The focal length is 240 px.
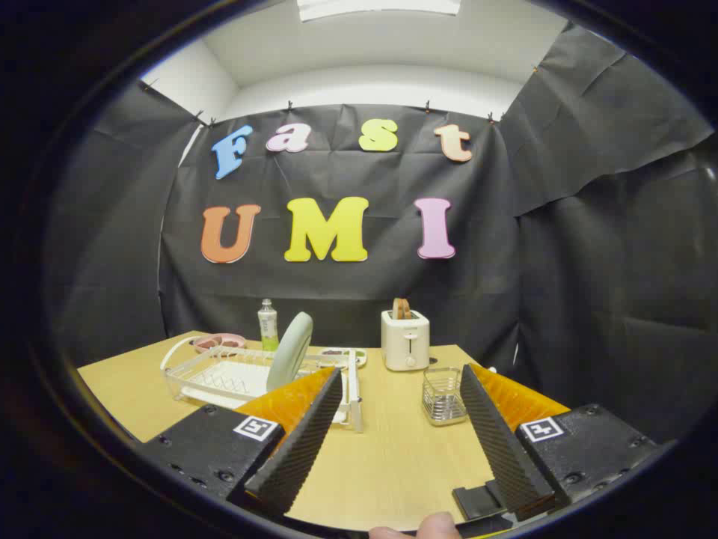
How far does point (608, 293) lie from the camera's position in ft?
1.33

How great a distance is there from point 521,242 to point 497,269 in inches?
7.68

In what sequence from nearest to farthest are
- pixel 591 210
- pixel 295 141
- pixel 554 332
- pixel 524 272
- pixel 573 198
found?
pixel 591 210 → pixel 573 198 → pixel 554 332 → pixel 524 272 → pixel 295 141

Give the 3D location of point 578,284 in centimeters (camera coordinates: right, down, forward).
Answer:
(71.6, 5.1, 54.8)

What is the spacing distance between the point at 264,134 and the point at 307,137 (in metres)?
0.27

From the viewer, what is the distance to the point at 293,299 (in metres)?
0.96

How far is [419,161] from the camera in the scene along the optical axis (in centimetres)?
102.1

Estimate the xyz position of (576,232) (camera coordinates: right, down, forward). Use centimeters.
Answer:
(72.2, -15.7, 55.8)

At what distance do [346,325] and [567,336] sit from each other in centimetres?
85.5

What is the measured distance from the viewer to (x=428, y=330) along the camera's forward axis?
612 millimetres

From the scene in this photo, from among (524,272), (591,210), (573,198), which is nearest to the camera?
(591,210)

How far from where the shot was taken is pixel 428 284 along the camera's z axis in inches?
38.01

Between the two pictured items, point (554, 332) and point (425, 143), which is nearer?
point (554, 332)

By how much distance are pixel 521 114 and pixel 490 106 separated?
0.45 m

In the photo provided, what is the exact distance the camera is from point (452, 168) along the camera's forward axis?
1.02m

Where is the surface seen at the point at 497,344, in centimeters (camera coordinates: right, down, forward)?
(61.8, 39.8, 91.5)

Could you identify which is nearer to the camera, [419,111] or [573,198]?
[573,198]

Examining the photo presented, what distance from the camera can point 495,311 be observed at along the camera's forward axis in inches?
36.51

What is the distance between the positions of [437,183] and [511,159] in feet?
1.52

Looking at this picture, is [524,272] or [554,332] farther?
[524,272]

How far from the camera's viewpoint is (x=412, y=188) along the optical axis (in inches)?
39.73

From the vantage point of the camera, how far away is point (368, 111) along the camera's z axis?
104.9cm

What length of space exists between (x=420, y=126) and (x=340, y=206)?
689mm
